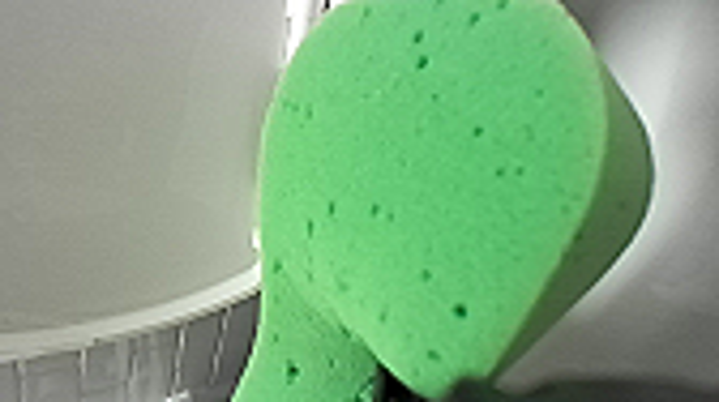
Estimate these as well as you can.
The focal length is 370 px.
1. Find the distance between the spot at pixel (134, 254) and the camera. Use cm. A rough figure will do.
29 cm
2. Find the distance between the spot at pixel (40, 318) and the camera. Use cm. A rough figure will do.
27 cm
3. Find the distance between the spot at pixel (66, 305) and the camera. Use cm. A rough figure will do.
27 cm
